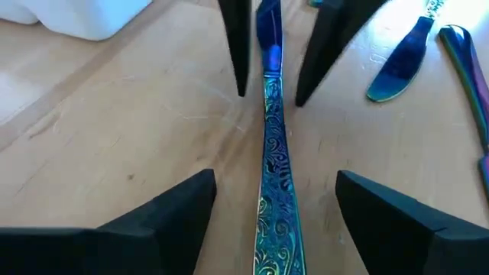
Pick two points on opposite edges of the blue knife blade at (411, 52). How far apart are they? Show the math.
Physical span ~ 1.9 cm
Opposite edges: (399, 44), (422, 59)
Span in the image = sqrt((422 - 399)**2 + (59 - 44)**2) = 27 px
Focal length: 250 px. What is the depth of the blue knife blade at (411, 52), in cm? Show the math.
Depth = focal length * physical span / span in the image = 250 * 1.9 / 27 = 17.6 cm
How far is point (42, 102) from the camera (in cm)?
13.7
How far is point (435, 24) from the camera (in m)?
0.199
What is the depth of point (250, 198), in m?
0.110
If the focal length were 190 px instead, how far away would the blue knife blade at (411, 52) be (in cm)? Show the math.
Depth = focal length * physical span / span in the image = 190 * 1.9 / 27 = 13.4 cm
